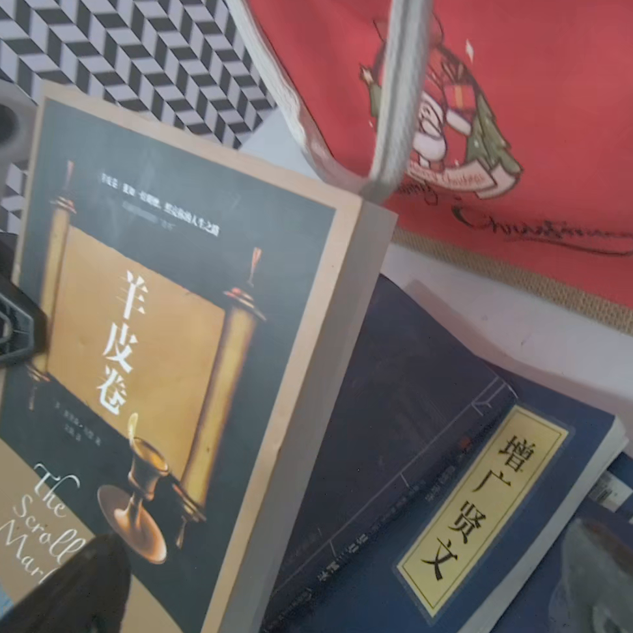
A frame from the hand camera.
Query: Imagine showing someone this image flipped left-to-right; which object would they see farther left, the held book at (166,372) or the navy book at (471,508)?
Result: The navy book
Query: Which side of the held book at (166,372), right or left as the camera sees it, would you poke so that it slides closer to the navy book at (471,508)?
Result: Left
